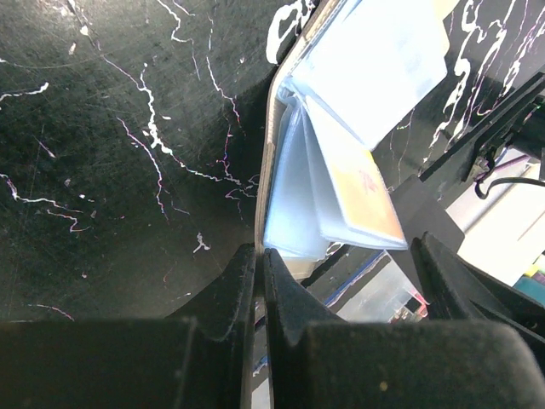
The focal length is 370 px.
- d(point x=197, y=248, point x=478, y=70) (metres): 0.252
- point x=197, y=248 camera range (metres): 0.176
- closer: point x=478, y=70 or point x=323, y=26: point x=323, y=26
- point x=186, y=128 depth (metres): 0.129
